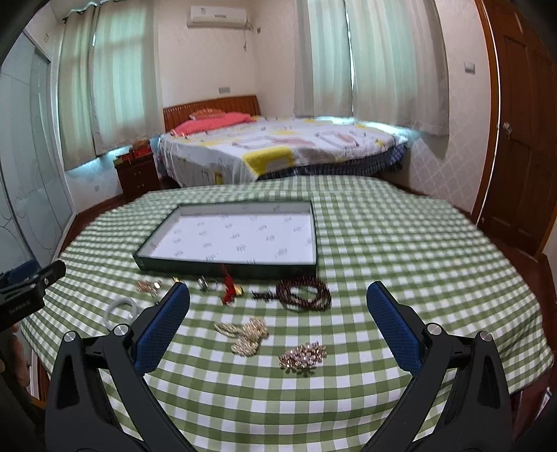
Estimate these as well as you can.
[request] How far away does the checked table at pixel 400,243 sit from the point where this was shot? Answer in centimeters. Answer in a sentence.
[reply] Measured from the camera, the checked table at pixel 400,243 is 36.9 centimeters away.
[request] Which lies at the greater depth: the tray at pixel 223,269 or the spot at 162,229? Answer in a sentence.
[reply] Depth comparison of the tray at pixel 223,269 and the spot at 162,229: the farther is the spot at 162,229.
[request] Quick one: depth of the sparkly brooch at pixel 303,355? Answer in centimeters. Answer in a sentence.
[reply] The sparkly brooch at pixel 303,355 lies at roughly 20.7 centimeters from the camera.
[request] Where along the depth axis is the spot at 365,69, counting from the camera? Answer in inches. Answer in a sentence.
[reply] The distance from the camera to the spot at 365,69 is 54.4 inches.
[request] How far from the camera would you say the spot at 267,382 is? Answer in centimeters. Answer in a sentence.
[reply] The spot at 267,382 has a depth from the camera of 18.3 centimeters.
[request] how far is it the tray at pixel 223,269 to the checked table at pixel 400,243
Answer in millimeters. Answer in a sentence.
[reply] The distance from the tray at pixel 223,269 to the checked table at pixel 400,243 is 329 millimeters.
